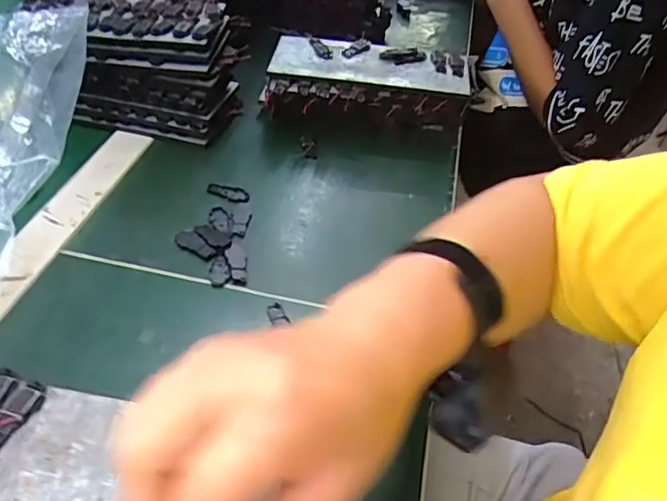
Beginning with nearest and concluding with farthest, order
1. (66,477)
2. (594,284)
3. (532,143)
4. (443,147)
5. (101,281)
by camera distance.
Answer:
1. (66,477)
2. (594,284)
3. (101,281)
4. (443,147)
5. (532,143)

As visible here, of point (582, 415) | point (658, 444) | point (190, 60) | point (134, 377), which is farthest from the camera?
point (582, 415)

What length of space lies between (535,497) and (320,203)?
31.7cm

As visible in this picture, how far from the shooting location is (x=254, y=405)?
17.6 centimetres

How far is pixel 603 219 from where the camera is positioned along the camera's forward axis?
0.30 m

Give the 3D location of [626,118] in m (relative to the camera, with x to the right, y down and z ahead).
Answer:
(0.399, -0.180, 0.758)

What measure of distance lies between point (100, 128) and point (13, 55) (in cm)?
12.2

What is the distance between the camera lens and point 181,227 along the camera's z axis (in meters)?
0.46

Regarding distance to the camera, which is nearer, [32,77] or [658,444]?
[658,444]

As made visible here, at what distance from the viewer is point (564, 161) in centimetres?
79.0

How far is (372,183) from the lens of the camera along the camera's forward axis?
20.03 inches

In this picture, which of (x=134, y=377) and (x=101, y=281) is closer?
(x=134, y=377)

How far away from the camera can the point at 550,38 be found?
0.79 m

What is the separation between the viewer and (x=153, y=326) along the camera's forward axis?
1.265ft

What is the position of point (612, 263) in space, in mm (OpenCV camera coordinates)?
(146, 7, 291)

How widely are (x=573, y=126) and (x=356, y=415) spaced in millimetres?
684

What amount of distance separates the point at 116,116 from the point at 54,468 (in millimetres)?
388

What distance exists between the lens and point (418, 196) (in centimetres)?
50.8

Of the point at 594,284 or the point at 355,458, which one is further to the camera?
the point at 594,284

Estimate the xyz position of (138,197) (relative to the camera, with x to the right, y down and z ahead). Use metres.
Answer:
(-0.172, -0.047, 0.492)

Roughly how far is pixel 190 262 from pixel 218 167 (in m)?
0.12

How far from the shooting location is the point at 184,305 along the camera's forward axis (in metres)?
0.40

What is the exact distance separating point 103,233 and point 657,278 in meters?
0.39
